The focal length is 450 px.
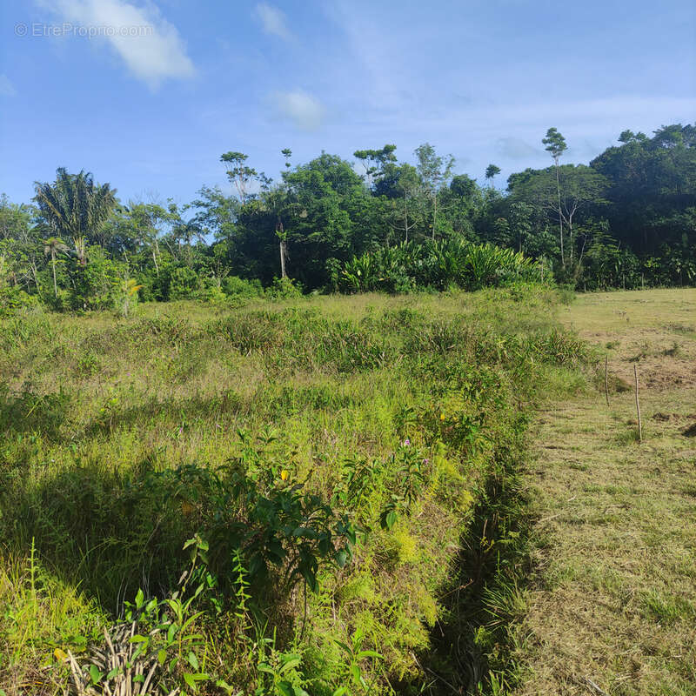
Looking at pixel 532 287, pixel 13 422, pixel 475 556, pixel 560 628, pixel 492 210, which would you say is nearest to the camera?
pixel 560 628

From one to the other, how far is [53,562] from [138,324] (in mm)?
7546

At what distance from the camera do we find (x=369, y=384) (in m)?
5.13

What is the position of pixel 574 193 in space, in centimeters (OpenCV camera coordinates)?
(1321, -900, 2645)

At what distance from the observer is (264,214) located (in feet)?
105

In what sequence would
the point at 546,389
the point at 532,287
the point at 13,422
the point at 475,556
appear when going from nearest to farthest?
the point at 475,556 → the point at 13,422 → the point at 546,389 → the point at 532,287

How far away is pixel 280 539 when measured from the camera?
6.80 ft

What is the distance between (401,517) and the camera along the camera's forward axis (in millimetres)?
2910

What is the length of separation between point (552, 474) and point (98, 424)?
3747 millimetres

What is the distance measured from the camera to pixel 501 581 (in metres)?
2.59

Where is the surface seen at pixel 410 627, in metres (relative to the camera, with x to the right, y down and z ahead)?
(0.33, 1.47, 2.39)

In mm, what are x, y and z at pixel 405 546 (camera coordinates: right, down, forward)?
(345, 1185, 2707)

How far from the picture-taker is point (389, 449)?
366 cm

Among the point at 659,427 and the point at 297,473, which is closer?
the point at 297,473

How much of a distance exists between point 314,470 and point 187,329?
21.1 feet

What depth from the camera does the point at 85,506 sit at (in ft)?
8.41

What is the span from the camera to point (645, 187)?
26156mm

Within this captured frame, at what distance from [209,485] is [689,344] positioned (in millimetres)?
7917

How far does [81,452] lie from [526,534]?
3020mm

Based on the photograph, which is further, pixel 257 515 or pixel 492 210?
pixel 492 210

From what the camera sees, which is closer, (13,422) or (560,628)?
(560,628)

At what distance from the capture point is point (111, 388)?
4836 millimetres

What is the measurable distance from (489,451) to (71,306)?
16.7 metres
